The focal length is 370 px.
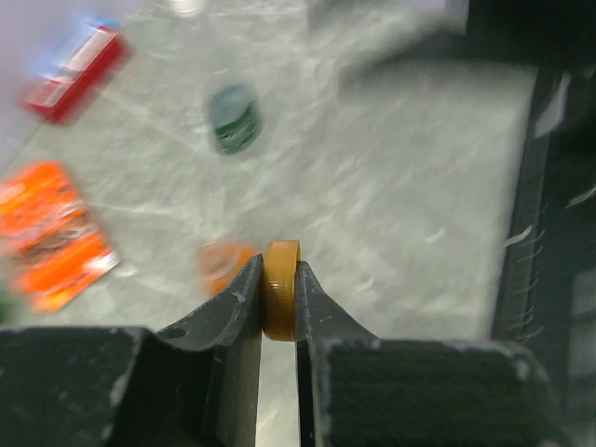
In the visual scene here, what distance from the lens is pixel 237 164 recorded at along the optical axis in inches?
20.16

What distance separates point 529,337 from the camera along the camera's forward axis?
14.96 inches

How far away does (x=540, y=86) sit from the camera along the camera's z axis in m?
0.527

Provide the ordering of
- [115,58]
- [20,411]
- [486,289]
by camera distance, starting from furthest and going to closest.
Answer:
[115,58] → [486,289] → [20,411]

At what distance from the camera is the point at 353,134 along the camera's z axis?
20.37 inches

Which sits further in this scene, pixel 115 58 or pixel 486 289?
pixel 115 58

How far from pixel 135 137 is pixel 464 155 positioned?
476mm

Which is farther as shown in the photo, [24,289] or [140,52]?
[140,52]

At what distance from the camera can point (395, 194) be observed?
470 millimetres

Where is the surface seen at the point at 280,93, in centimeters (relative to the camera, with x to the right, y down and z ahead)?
(-2.5, -20.5, 56.5)

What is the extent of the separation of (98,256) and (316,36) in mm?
485

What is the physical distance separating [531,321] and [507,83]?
0.353 meters

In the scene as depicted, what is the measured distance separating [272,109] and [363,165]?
0.554 feet

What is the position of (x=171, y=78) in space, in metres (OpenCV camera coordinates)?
(-0.208, -0.245, 0.602)

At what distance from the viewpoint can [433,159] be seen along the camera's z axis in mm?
488

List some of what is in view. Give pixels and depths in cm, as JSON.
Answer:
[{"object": "orange-brown bottle cap", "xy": [281, 291], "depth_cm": 12.9}, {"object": "squat orange bottle", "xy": [222, 266], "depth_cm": 33.1}, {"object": "dark grey-green bottle", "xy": [233, 118], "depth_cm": 43.5}]

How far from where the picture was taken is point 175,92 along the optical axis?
586 mm

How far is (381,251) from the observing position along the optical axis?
0.437 metres
